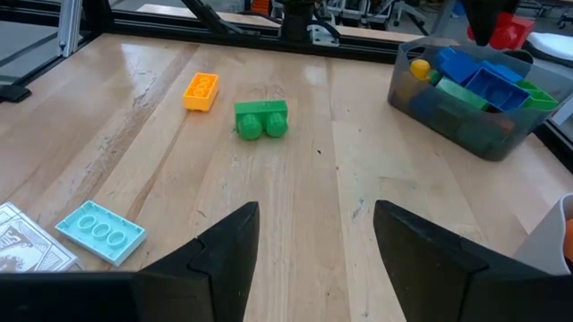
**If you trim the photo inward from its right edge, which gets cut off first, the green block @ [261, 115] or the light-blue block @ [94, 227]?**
the green block

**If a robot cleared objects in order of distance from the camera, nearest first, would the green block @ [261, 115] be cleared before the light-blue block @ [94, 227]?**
no

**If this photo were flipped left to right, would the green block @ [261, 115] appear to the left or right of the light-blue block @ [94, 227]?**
left

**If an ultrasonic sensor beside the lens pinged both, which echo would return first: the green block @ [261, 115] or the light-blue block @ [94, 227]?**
the light-blue block

